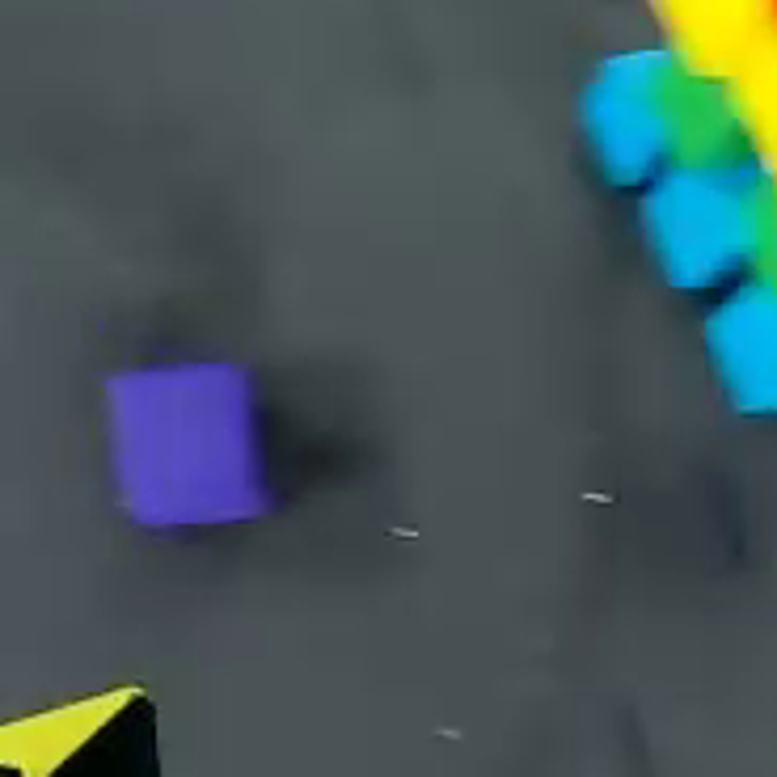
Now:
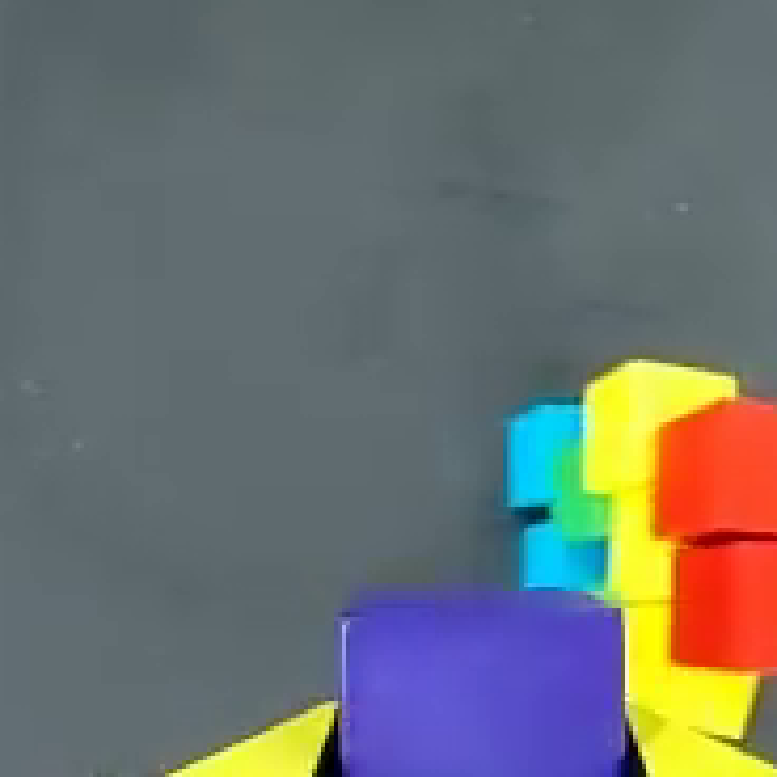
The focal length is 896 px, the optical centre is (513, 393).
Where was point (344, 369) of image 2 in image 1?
[390, 107]
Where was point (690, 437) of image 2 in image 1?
out of view
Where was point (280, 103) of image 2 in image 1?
out of view
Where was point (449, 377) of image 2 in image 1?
[502, 87]
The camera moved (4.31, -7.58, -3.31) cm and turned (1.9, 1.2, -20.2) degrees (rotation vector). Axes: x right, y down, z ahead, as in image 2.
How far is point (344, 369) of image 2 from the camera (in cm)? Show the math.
Match in image 1: (390, 107)
Lens distortion: too large to triangulate
Depth ≈ 28.5 cm
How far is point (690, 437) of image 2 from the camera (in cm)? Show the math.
Match in image 1: out of view, so can't triangulate
Depth ≈ 20.6 cm
